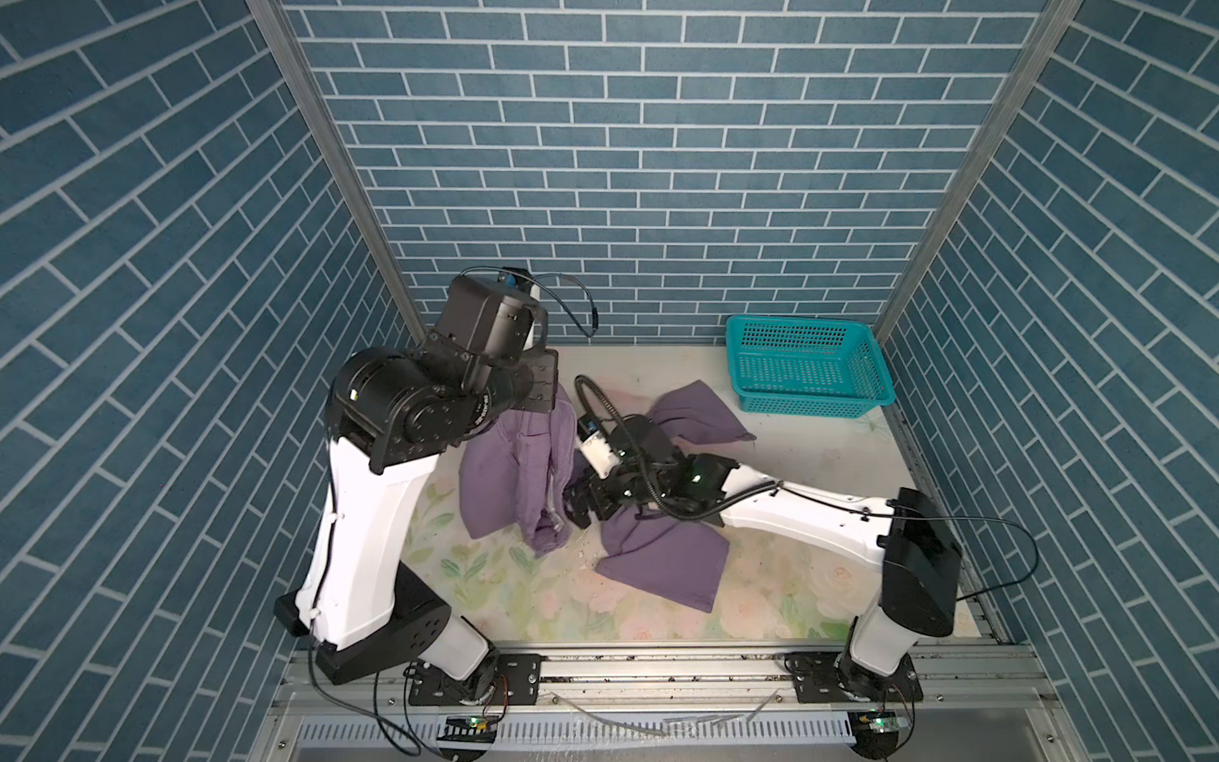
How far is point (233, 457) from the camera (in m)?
0.654
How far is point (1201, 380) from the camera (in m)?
0.546
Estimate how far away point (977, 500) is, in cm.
91.1
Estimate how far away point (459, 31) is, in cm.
74.0
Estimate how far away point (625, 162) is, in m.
0.894
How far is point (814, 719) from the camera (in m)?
0.724
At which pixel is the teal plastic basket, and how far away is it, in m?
(778, 366), 1.189 m
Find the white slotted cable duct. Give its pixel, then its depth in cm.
(806, 728), 71.5 cm
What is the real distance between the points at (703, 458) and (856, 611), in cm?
48.5
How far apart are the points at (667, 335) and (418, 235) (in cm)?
63.2
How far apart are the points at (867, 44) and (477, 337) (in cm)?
81.6
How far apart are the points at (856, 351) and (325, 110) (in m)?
1.212
